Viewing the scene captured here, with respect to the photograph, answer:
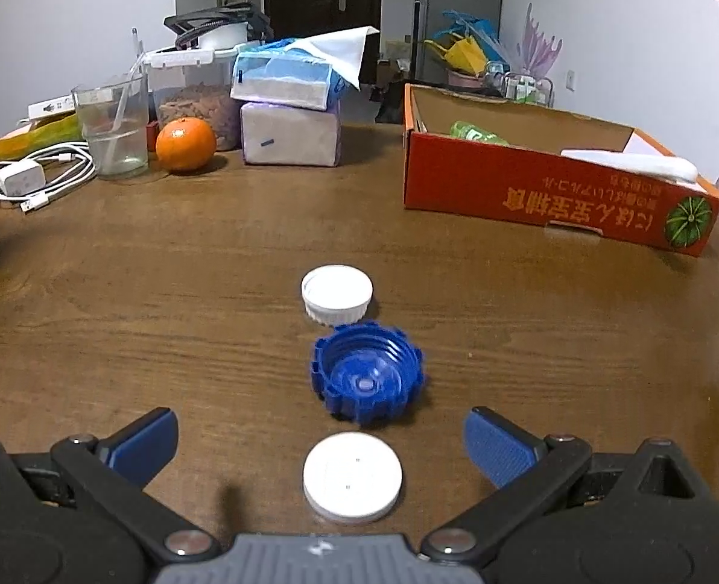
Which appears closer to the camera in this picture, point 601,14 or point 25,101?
point 601,14

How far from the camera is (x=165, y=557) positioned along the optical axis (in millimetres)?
53

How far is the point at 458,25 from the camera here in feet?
7.592

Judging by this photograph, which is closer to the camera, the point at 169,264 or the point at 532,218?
the point at 169,264

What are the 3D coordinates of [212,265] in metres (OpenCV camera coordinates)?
(-0.101, -0.018, 0.297)

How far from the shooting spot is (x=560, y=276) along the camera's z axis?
31.2cm

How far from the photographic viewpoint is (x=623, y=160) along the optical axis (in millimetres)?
344

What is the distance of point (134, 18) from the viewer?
79.73 inches

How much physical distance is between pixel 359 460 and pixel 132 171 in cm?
39.9

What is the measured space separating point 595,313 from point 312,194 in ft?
0.831

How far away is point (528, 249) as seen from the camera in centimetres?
34.0

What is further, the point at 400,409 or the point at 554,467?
the point at 400,409

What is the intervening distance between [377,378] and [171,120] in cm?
40.9

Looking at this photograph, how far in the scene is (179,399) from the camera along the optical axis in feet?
0.669

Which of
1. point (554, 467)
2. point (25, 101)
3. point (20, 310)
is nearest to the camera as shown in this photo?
point (554, 467)

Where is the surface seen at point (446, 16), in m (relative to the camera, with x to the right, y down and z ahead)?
(0.542, -1.615, 2.266)

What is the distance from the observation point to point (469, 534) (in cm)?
6.2

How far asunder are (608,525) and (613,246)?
36.5 cm

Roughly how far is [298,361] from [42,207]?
34.2cm

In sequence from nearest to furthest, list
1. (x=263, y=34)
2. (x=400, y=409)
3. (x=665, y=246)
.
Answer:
(x=400, y=409) < (x=665, y=246) < (x=263, y=34)

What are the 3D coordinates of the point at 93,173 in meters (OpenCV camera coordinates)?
(-0.289, -0.133, 0.421)

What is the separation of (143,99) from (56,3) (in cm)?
268.2

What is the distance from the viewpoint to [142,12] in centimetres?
200.8
